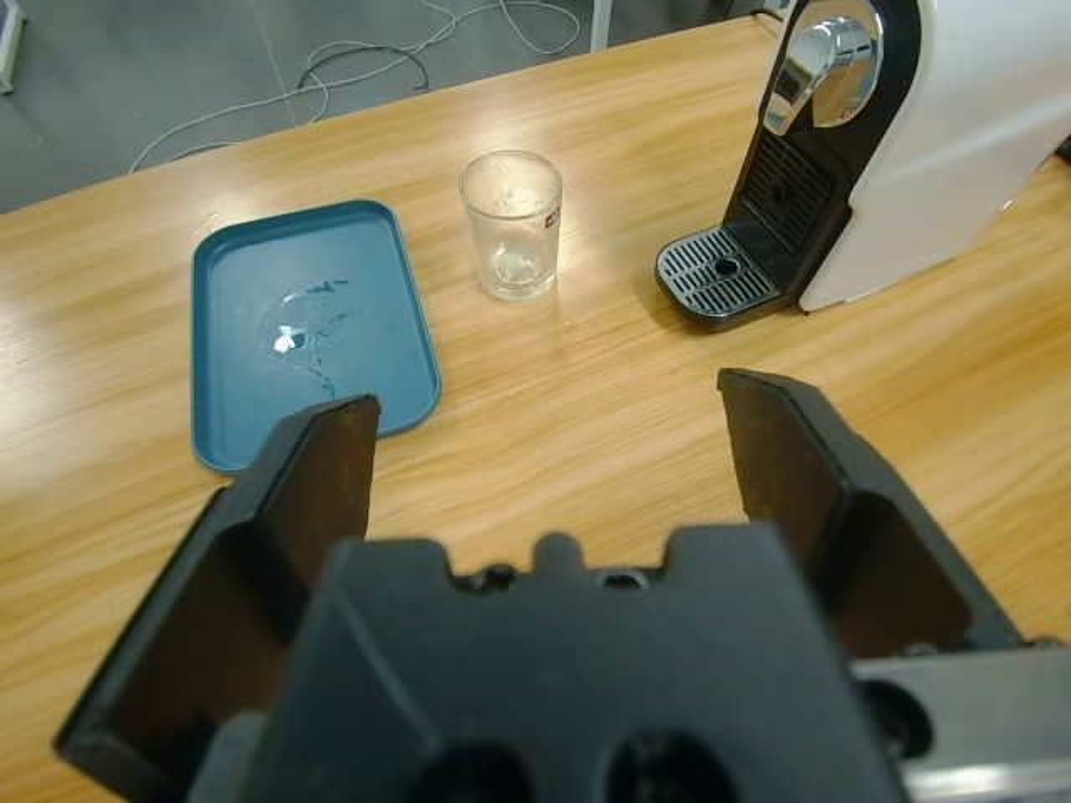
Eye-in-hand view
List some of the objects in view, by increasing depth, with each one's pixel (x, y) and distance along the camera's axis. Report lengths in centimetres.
1. white coffee machine: [889, 134], 25.9 cm
2. clear glass cup: [511, 199], 37.3 cm
3. blue tray: [295, 311], 39.7 cm

